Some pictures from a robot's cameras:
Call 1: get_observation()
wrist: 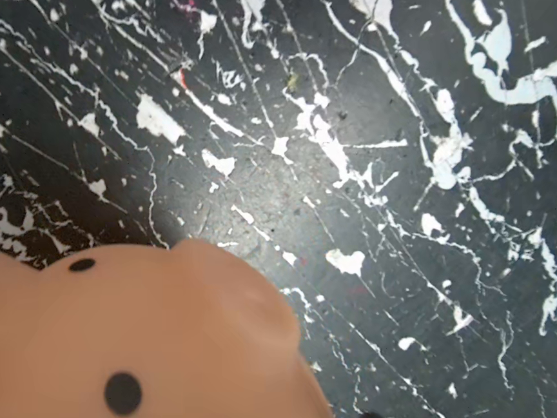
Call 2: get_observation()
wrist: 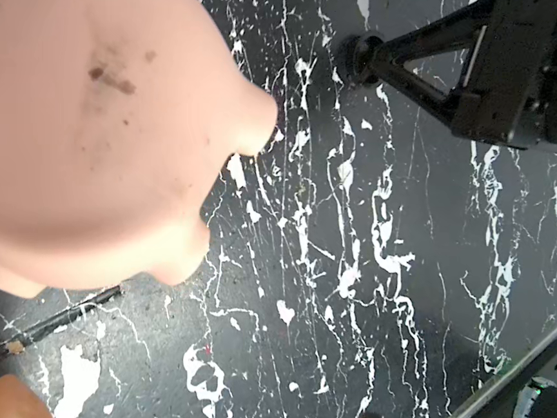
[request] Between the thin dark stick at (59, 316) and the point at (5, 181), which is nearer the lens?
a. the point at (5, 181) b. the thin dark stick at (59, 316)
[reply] a
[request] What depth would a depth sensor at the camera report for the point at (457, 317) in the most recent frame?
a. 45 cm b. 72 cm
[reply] a
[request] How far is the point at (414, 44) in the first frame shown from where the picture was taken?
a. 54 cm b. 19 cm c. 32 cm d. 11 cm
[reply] b
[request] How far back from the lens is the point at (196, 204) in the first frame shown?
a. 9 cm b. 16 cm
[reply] b
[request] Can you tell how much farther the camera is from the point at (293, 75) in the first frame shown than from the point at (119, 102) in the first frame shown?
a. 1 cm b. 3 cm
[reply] b
